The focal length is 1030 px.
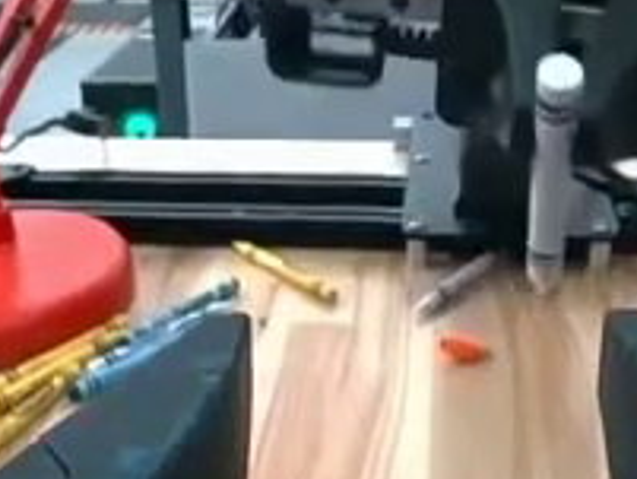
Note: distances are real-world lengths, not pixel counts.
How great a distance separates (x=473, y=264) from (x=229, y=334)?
1.651ft

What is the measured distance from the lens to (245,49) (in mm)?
1563

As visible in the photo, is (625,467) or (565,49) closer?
(625,467)

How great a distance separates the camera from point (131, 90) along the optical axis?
7.048ft

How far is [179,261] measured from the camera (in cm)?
62.8

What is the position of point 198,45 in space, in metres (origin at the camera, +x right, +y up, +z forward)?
(-0.189, 0.305, 1.611)

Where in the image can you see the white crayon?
[549,153]

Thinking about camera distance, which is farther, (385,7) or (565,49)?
(385,7)

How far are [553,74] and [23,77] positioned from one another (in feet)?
1.360

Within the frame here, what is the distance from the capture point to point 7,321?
52.9cm

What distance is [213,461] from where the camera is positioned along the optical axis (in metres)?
0.085

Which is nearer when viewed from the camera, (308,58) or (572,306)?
(308,58)

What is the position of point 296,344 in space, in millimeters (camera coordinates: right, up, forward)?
(-11, -54, 541)

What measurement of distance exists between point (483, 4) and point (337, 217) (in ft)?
1.263

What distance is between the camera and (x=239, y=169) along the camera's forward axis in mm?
733

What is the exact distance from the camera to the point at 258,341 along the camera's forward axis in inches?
21.50

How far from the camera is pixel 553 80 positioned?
22.1 cm

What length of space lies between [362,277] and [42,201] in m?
0.232
